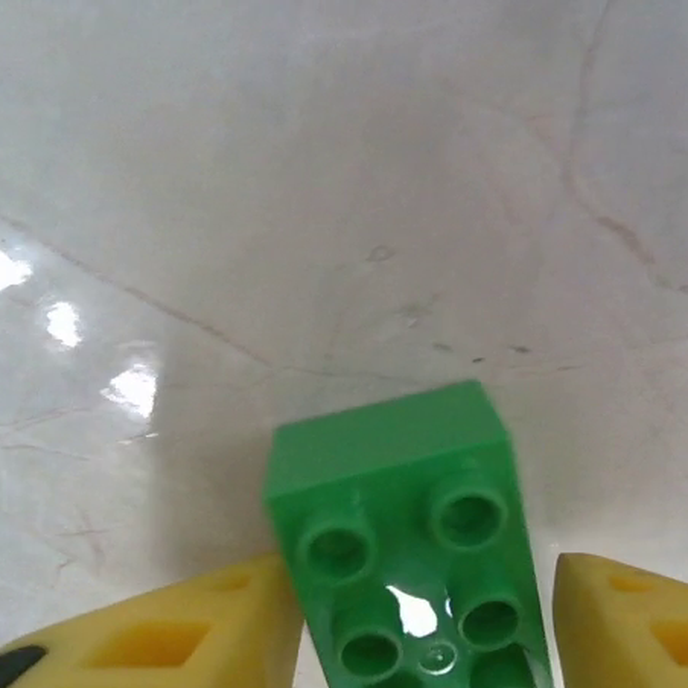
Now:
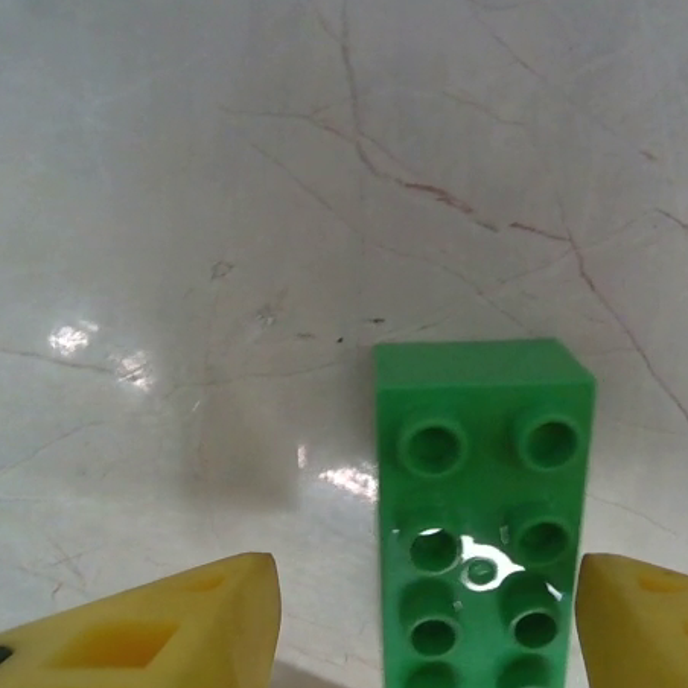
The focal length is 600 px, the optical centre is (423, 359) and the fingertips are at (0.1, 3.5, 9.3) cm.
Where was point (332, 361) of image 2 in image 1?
[460, 380]
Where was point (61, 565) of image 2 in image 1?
[81, 537]
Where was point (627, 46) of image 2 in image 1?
out of view
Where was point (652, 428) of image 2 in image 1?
out of view
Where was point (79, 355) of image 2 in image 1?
[193, 308]
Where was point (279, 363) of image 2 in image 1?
[405, 368]
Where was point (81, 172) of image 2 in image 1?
[268, 106]
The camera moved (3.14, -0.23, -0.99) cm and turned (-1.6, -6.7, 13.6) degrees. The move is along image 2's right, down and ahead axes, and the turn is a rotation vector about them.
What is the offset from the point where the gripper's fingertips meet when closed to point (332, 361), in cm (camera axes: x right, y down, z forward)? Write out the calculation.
Same point in image 1: (460, 380)
Lens distortion: small
Corrected for the turn = (460, 380) rotated by (1.6, 6.7, -13.6) degrees = (533, 346)
Parallax in x = 533 - 332 = 201 px
Pixels from centre = 533 - 423 = 110 px
Depth = (focal length * move right - pixels from centre * move ahead) / parallax = (600 * 3.14 - 110 * (-0.99)) / 201 = (1884 - (-108.9)) / 201 = 1992.9 / 201 = 9.9 cm
Right of the camera = (x - centre x) * depth / focal length = (332 - 423) * 9.9 / 600 = -1.5 cm
Down from the camera = (y - centre y) * depth / focal length = (361 - 359) * 9.9 / 600 = 0.0 cm
Offset = (right, down, depth) - fingertips = (-1.5, 0.0, 9.9) - (0.1, 3.5, 9.3) = (-1.6, -3.5, 0.6) cm
Between the fingers? no
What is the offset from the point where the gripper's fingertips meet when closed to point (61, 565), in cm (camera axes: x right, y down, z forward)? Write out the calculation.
Same point in image 1: (81, 537)
Lens distortion: small
Corrected for the turn = (81, 537) rotated by (1.6, 6.7, -13.6) degrees = (216, 573)
Parallax in x = 216 - 61 = 155 px
Pixels from centre = 216 - 423 = -207 px
Depth = (focal length * move right - pixels from centre * move ahead) / parallax = (600 * 3.14 - (-207) * (-0.99)) / 155 = (1884 - 204.93) / 155 = 1679.07 / 155 = 10.8 cm
Right of the camera = (x - centre x) * depth / focal length = (61 - 423) * 10.8 / 600 = -6.5 cm
Down from the camera = (y - centre y) * depth / focal length = (565 - 359) * 10.8 / 600 = 3.7 cm
Offset = (right, down, depth) - fingertips = (-6.5, 3.7, 10.8) - (0.1, 3.5, 9.3) = (-6.6, 0.2, 1.5) cm
Between the fingers? no
